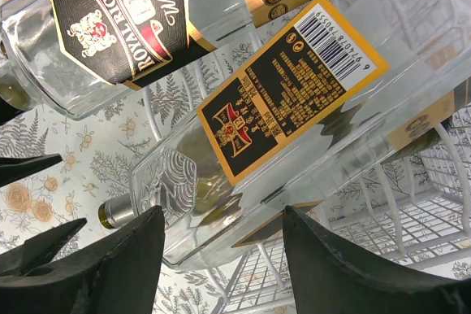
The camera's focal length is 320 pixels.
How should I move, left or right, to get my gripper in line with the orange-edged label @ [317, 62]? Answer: right
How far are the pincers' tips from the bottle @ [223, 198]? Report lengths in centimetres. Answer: approximately 1.2 centimetres
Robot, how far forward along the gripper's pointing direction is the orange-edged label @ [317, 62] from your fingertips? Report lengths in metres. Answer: approximately 0.031 metres
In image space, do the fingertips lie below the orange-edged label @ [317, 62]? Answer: yes
